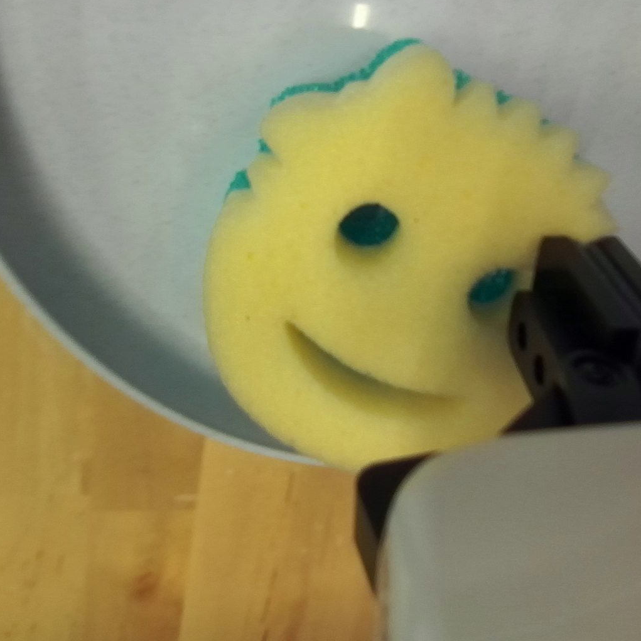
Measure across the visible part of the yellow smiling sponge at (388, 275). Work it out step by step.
Real span ≈ 9.6 cm
Opposite edges: (300, 451), (484, 84)
Span in the image = sqrt((484 - 300)^2 + (451 - 84)^2) = 411 px
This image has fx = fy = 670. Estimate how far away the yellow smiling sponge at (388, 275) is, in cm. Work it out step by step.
Distance from the camera = focal length * real span / span in the image = 670 * 9.6 / 411 = 15.6 cm
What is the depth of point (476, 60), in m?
0.181
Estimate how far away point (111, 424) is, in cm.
20.8
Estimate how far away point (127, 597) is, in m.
0.240
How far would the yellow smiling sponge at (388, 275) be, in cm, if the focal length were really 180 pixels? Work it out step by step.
Distance from the camera = focal length * real span / span in the image = 180 * 9.6 / 411 = 4.2 cm
